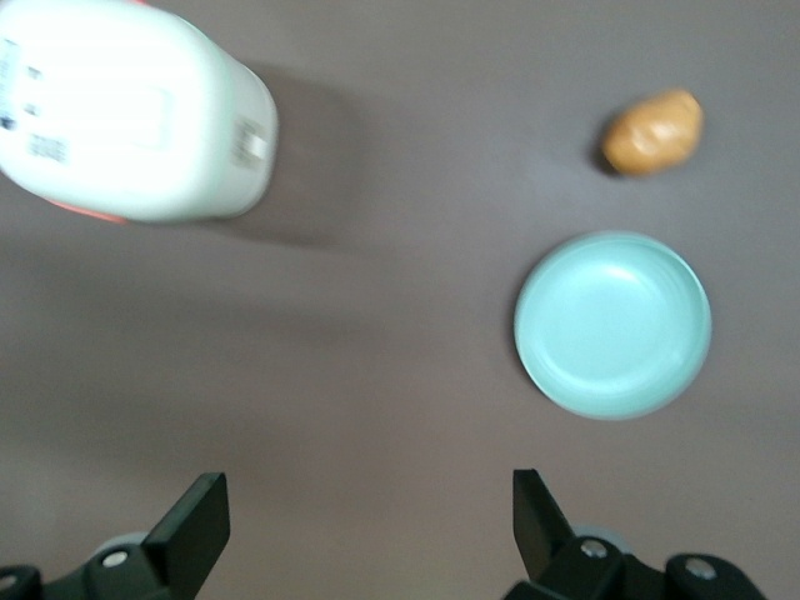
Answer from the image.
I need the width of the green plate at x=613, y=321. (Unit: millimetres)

Roughly 201 millimetres

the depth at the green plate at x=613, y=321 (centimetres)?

Roughly 51.8 centimetres

